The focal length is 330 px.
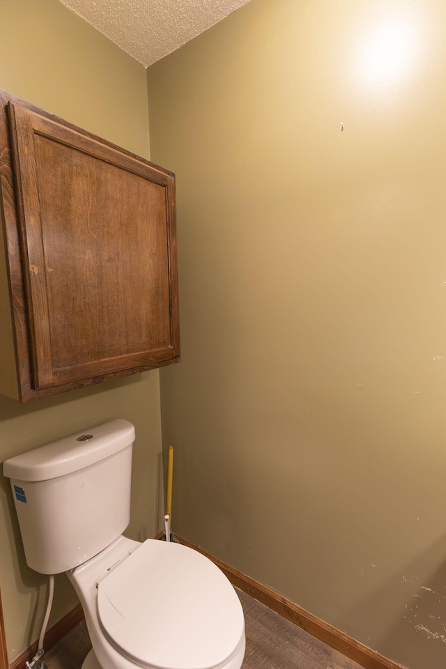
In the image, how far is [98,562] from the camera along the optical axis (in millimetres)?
1160

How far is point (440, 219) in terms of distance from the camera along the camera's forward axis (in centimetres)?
95

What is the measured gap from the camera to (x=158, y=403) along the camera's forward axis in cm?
168

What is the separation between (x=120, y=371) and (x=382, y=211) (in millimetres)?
986

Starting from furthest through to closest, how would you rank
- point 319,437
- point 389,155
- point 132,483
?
point 132,483
point 319,437
point 389,155

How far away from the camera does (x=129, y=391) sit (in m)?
1.51

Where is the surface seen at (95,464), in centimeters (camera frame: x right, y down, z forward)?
(-44, 45, 115)

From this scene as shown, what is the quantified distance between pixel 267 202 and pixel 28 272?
856mm

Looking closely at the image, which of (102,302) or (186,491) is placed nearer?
(102,302)

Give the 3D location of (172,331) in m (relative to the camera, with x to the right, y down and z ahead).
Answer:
(-0.20, -0.01, 1.29)

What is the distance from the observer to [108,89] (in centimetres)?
136

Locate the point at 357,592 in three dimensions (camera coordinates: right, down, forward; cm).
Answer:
(49, 94, 120)

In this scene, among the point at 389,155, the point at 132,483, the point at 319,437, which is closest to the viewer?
the point at 389,155

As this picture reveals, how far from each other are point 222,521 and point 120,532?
0.48 meters

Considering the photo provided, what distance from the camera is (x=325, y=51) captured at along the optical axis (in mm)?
1075

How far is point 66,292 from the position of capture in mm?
927

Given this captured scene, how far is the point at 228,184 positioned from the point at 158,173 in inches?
11.9

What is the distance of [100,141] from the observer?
0.99 metres

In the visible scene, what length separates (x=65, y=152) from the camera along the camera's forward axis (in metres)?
0.90

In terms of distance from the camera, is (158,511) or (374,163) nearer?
(374,163)

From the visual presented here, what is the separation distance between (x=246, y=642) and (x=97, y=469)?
0.91 m

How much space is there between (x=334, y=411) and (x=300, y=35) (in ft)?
4.25
